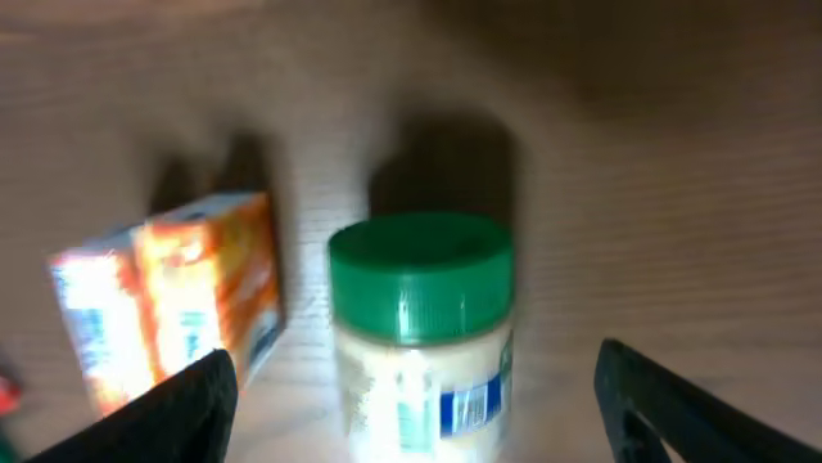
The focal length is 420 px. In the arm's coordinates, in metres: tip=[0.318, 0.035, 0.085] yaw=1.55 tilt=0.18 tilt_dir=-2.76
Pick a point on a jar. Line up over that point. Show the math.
Jar: pixel (420, 320)
Where the gripper would land: (414, 322)
Offset right in the image ~ 0.002 m
Offset up in the image ~ 0.000 m
Image right, in the arm's axes = (cos(yaw), sin(yaw)) = (cos(1.55), sin(1.55)) = (0.021, 1.000)
Image up, in the arm's axes = (-sin(yaw), cos(yaw)) = (-1.000, 0.021)
Move = offset right * image right + offset up * image up = 0.002 * (0.021, 1.000) + 0.000 * (-1.000, 0.021) = (0.000, 0.002) m
Goal = tip + move = (0.318, 0.035) + (0.000, 0.002) = (0.318, 0.037) m
Length of the move = sqrt(0.000**2 + 0.002**2) = 0.002 m
Already lined up (within 0.02 m)? 0.002 < 0.02, so yes
